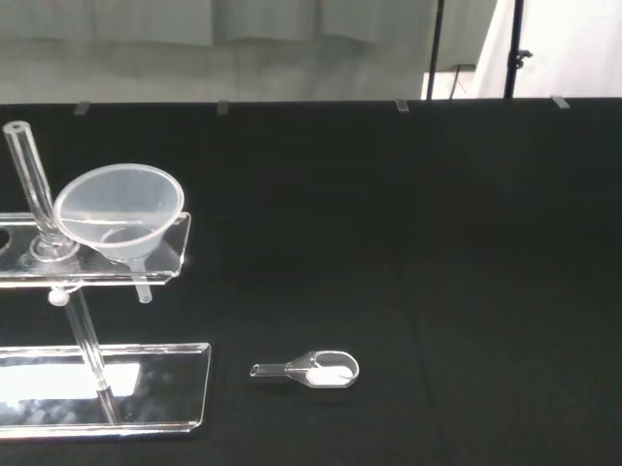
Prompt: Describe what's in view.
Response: A clear stand holding a translucent funnel sits on a black surface, with a small clear scoop-like vessel lying to its right and a curtain behind.

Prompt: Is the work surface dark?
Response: Yes, it's black

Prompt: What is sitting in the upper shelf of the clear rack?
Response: A translucent funnel

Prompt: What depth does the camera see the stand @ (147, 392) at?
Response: 570 mm.

